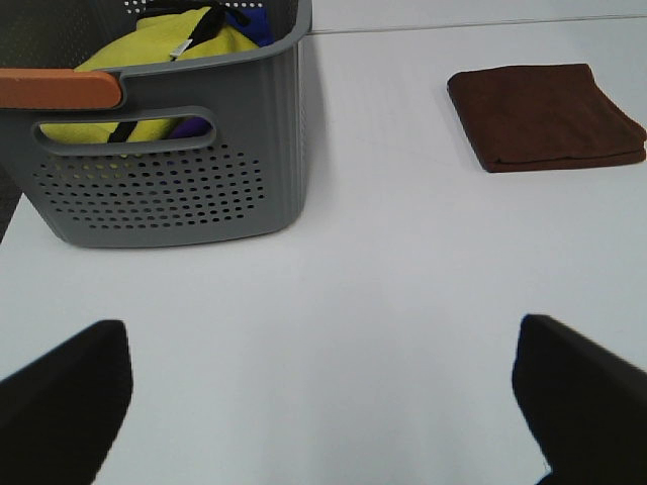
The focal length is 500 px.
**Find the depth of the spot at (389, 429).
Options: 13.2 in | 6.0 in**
13.2 in

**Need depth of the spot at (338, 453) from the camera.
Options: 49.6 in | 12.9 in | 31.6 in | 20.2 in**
12.9 in

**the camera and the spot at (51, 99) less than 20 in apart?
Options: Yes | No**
Yes

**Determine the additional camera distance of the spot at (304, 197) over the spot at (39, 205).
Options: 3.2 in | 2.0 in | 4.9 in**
3.2 in

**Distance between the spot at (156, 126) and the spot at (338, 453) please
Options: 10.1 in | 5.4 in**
10.1 in

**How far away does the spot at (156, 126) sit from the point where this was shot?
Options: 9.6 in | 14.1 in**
14.1 in

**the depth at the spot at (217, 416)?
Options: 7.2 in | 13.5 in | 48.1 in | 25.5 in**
13.5 in

